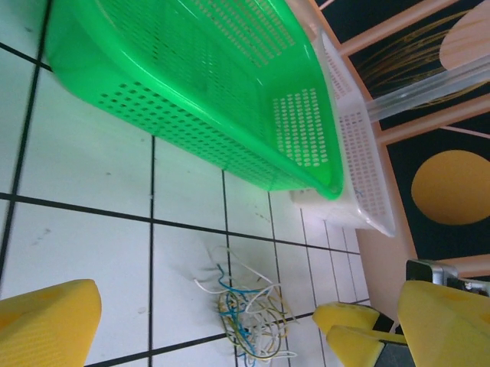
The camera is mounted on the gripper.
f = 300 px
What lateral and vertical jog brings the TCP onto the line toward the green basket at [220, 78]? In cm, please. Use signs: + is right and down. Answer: -3.5, -2.1
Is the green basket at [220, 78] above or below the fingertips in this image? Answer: Above
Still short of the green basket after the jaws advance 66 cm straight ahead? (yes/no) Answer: No
